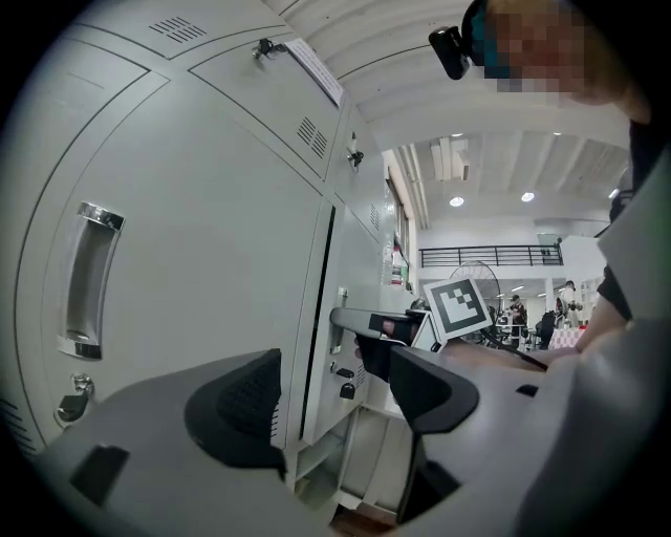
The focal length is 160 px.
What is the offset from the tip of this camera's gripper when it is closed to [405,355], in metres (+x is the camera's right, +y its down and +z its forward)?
(0.029, -0.008, -0.037)

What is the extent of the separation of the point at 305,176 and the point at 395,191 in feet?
16.91

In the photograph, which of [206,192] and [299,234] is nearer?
[206,192]

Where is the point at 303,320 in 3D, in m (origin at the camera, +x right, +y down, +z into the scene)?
(-0.043, 0.072, 0.214)

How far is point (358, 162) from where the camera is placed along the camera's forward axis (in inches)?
12.75

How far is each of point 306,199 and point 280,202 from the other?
51 mm

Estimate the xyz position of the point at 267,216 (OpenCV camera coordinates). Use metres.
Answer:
(-0.078, -0.062, 0.172)

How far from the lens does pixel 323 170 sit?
0.26 m

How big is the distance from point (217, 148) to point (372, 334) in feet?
0.87

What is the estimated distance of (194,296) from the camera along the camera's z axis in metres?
0.11

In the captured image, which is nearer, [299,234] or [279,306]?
[279,306]

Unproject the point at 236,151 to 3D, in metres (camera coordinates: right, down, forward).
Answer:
(-0.107, -0.129, 0.134)

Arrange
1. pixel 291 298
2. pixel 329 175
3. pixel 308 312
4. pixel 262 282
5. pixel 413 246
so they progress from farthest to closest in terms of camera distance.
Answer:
pixel 413 246 > pixel 329 175 > pixel 308 312 > pixel 291 298 > pixel 262 282

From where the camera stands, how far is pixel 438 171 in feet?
12.86

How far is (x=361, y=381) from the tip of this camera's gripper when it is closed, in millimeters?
356

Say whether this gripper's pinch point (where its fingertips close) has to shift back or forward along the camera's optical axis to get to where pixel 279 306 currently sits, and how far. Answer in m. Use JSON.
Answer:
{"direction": "forward", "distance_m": 0.072}

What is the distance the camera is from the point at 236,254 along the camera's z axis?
142 mm

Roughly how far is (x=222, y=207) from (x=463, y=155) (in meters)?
5.53

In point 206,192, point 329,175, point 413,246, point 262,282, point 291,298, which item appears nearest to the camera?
point 206,192

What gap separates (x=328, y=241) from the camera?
269 mm

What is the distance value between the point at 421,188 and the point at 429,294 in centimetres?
555.3

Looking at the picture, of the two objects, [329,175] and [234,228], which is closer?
[234,228]

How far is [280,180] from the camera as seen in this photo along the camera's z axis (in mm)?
185

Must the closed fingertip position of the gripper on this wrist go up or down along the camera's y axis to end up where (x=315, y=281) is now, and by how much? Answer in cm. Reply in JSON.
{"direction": "up", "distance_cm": 3.5}

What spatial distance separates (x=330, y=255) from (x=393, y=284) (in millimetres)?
518

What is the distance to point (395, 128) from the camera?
1.03 m

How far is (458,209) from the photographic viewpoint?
4990 millimetres
